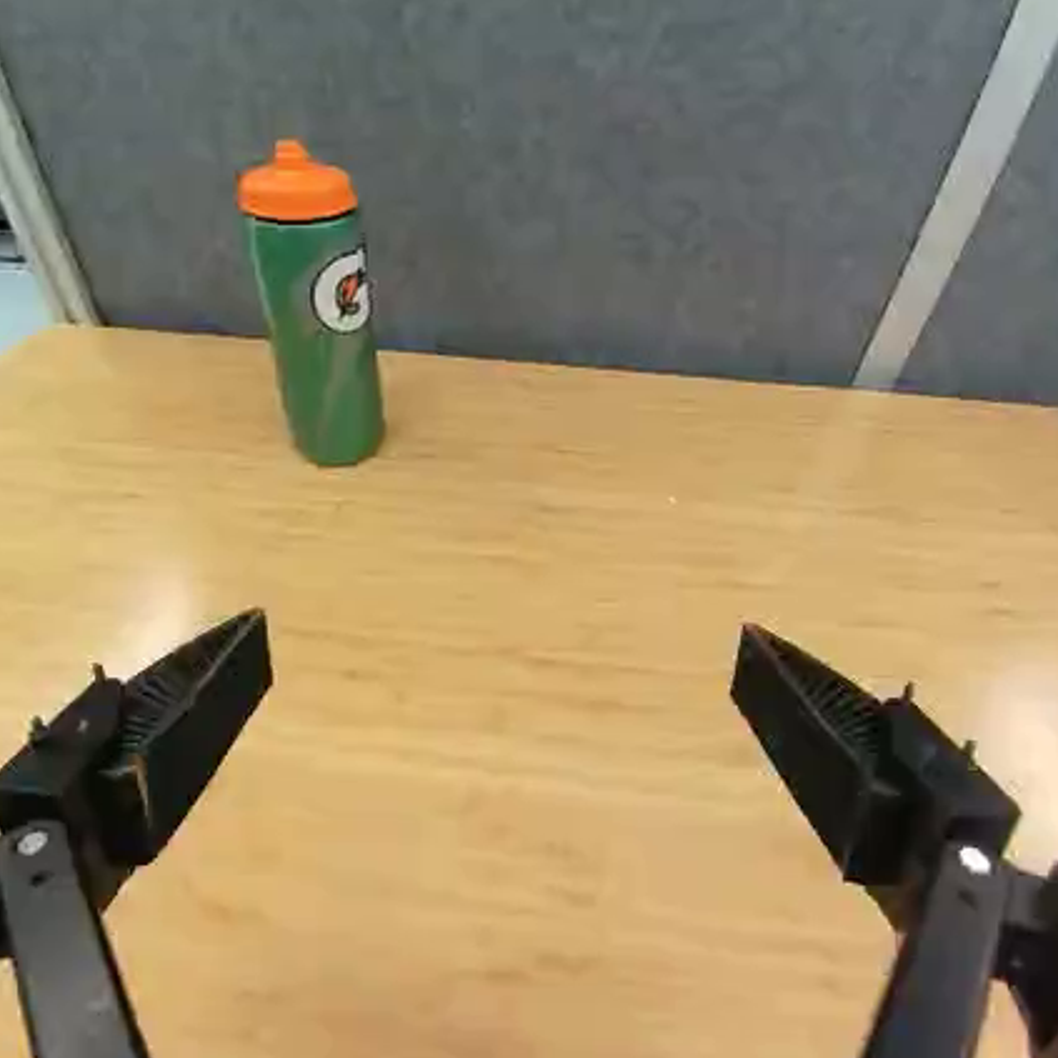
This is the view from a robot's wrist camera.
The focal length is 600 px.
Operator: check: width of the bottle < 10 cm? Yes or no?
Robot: Yes
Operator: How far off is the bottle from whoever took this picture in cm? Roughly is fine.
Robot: Roughly 41 cm
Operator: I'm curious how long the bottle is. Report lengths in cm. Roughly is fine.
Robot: Roughly 22 cm
